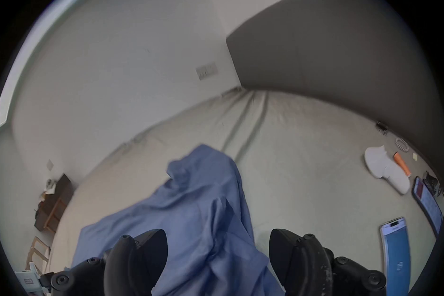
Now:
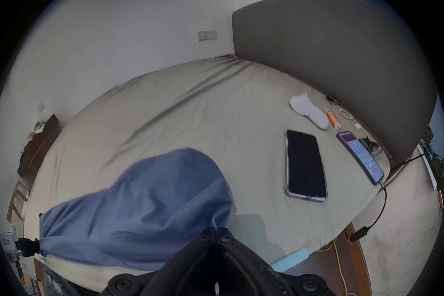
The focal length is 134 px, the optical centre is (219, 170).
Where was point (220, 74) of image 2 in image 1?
[244, 121]
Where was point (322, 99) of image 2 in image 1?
[375, 131]
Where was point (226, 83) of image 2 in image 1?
[261, 137]
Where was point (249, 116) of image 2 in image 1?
[333, 215]
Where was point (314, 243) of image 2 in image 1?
out of view
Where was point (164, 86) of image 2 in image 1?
[175, 150]
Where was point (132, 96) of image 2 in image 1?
[138, 165]
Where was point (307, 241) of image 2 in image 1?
out of view
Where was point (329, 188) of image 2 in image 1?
out of view
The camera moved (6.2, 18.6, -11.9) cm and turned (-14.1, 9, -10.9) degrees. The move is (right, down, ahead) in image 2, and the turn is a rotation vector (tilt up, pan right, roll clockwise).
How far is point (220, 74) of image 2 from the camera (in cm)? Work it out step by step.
Match in image 1: (244, 121)
Lens distortion: too large to triangulate
Estimated depth ≈ 54.1 cm
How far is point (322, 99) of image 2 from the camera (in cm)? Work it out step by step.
Match in image 1: (375, 131)
Lens distortion: too large to triangulate
Estimated depth ≈ 36.7 cm
